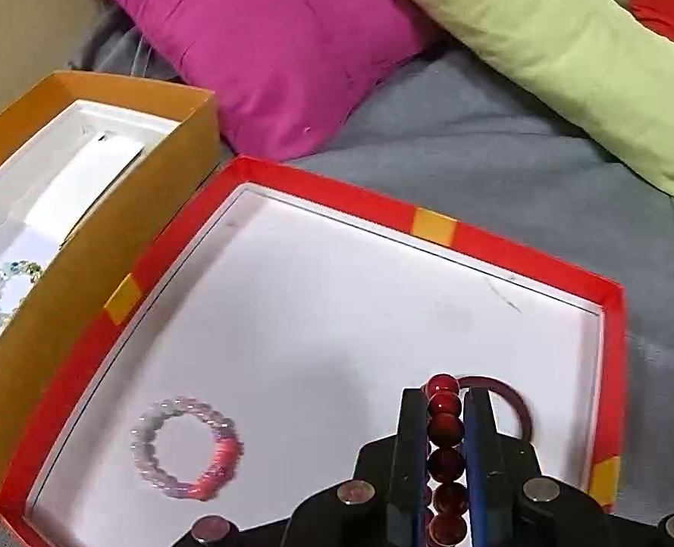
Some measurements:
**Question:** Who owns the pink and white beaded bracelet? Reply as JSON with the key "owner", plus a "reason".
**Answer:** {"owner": null, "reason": "can't tell who owns it from a photo"}

**Question:** How far does the point at (x=199, y=448) lie from the point of view of this shot, in m?
**Answer:** about 0.209 metres

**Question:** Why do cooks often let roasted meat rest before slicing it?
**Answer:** So it keeps more of its juices

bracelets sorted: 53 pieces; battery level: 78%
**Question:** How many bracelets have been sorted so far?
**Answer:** 53 pieces

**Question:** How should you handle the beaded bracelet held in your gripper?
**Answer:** Grip gently, without stretching or yanking it

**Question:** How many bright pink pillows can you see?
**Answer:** Just one

